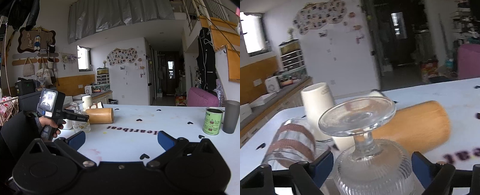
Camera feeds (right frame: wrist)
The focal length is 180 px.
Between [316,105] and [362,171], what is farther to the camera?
[316,105]

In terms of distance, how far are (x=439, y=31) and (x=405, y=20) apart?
210.3 centimetres

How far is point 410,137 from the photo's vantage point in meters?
0.21

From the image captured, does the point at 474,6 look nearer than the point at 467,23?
Yes

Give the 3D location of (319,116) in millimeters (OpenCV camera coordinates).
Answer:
(-78, 35, 327)

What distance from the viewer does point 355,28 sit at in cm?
254.7

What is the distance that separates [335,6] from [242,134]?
219.1 cm

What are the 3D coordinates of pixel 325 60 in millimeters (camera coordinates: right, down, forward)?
(-570, -604, 2777)

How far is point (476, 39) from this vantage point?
3.785 feet

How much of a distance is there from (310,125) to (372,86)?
2560 millimetres

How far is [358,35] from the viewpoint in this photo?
2.58 m

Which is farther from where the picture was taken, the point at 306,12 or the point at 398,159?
the point at 306,12

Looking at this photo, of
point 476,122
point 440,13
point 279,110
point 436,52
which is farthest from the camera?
point 436,52

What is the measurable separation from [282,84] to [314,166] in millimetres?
2627

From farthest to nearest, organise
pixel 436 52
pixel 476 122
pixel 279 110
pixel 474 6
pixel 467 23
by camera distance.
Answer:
1. pixel 436 52
2. pixel 279 110
3. pixel 467 23
4. pixel 474 6
5. pixel 476 122

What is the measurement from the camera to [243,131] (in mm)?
1277

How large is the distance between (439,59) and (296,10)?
245.8cm

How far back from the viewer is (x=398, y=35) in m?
4.28

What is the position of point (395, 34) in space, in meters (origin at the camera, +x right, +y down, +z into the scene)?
(0.893, -1.645, 4.277)

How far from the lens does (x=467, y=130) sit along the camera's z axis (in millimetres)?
256

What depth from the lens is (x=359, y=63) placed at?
8.953ft

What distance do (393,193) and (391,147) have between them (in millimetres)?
38

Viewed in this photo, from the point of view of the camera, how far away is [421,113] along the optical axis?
0.22 metres
